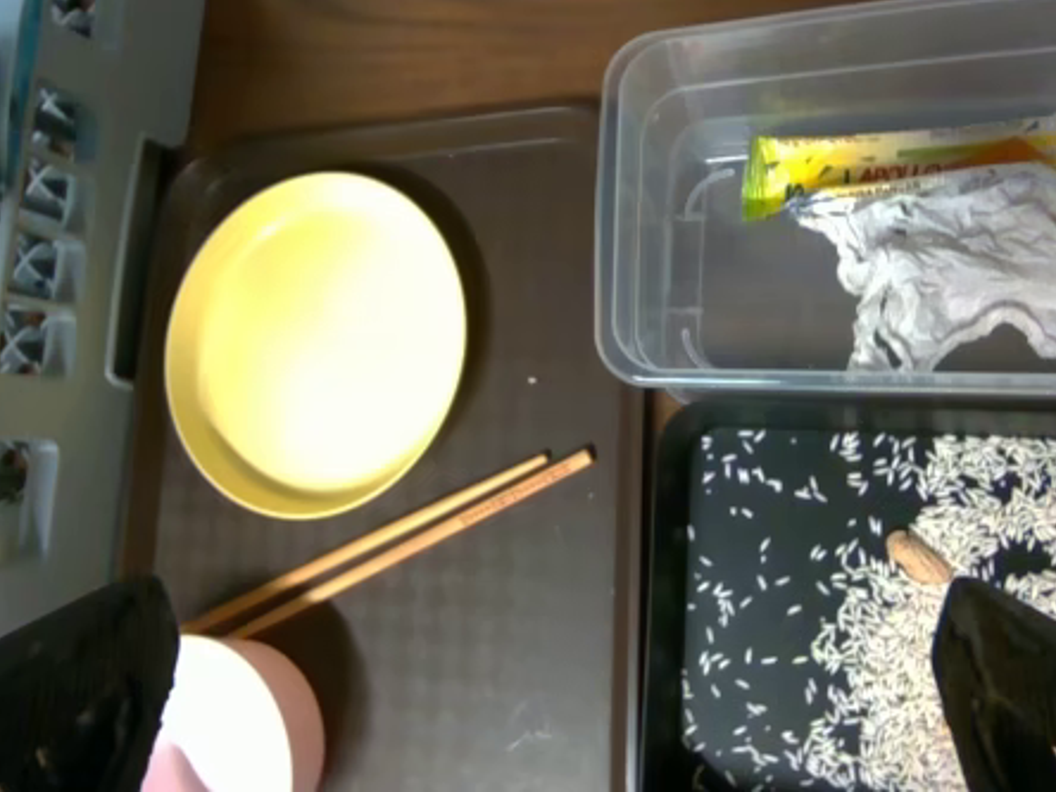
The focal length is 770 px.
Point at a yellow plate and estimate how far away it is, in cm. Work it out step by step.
Position in the image: (317, 336)
Opposite edges: (315, 174), (315, 517)
Apparent size = 517 - 174 = 343 px
Physical size: about 18.5 cm
Depth = focal length * physical size / apparent size = 770 * 18.5 / 343 = 41.5 cm
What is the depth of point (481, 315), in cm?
40.0
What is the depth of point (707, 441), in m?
0.356
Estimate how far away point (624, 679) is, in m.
0.348
